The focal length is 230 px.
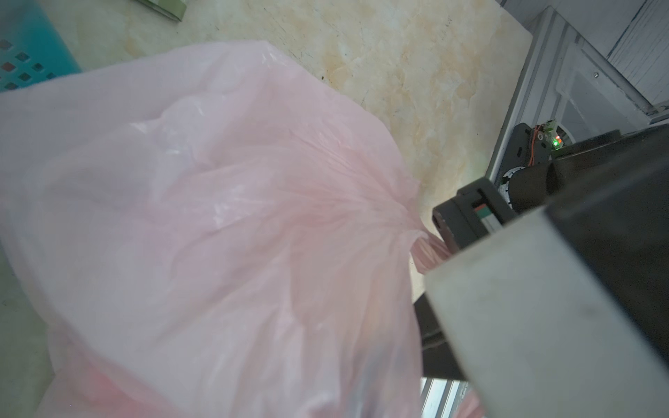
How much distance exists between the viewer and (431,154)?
316 millimetres

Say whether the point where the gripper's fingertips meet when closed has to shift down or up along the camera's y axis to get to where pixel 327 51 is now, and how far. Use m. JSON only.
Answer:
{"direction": "up", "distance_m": 0.240}

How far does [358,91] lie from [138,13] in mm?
230

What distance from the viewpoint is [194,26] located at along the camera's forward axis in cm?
24.0

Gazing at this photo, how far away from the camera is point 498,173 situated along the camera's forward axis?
337mm

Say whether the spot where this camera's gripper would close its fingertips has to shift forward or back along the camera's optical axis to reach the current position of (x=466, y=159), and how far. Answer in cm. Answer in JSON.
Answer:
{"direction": "forward", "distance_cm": 23.6}

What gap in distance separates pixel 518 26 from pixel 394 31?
0.762ft

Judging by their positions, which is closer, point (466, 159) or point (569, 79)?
point (466, 159)

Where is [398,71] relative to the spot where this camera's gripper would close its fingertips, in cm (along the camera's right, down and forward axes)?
(7.4, -23.3, 21.2)

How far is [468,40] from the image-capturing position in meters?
0.344

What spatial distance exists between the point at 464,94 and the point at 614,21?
311 mm

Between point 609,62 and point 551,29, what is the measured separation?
14.6 cm

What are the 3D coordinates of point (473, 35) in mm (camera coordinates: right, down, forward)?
(196, -257, 348)

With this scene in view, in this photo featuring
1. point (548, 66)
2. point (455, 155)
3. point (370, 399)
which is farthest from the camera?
point (548, 66)

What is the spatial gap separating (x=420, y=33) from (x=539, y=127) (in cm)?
22.4

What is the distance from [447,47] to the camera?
0.333 m

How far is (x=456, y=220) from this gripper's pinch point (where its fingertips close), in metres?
0.071

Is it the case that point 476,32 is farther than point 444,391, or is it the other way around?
point 476,32

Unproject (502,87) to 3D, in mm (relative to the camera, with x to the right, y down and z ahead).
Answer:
(246, -190, 359)

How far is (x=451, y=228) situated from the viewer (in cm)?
10.1

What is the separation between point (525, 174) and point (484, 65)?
17.0 cm

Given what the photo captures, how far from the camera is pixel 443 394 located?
0.295m

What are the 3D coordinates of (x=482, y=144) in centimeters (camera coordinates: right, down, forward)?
(20.5, -10.3, 34.1)

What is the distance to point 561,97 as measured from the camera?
39.1cm

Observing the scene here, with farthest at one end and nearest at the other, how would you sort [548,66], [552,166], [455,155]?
[548,66], [455,155], [552,166]

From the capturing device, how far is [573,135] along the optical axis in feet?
1.284

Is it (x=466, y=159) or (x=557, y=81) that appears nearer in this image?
(x=466, y=159)
